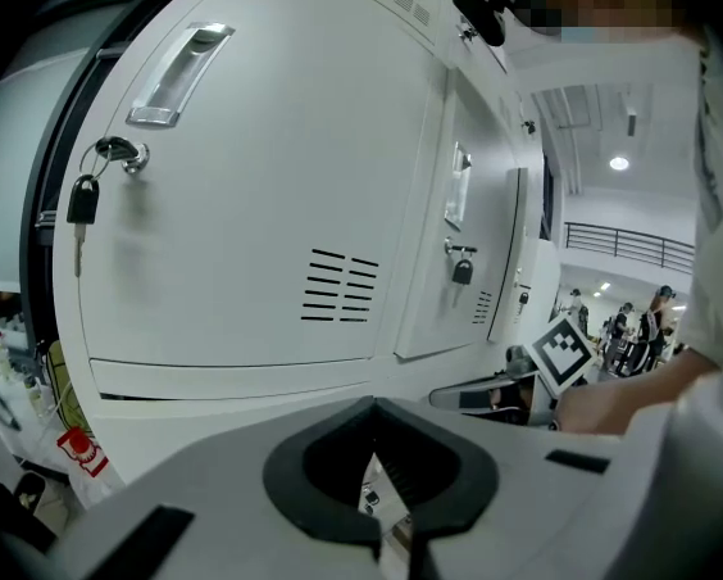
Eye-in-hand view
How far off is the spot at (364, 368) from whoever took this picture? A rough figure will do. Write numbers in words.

twenty centimetres

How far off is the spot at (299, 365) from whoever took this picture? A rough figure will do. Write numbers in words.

sixteen centimetres

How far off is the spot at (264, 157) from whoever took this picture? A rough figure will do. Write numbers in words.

twelve centimetres

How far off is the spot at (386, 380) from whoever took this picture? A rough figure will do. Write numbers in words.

twenty-two centimetres

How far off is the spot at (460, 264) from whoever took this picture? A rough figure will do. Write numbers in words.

nineteen centimetres

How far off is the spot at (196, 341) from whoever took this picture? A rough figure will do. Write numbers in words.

eleven centimetres

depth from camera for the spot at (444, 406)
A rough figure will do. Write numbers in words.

twenty centimetres

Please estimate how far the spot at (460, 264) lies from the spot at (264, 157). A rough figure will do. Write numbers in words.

twenty centimetres

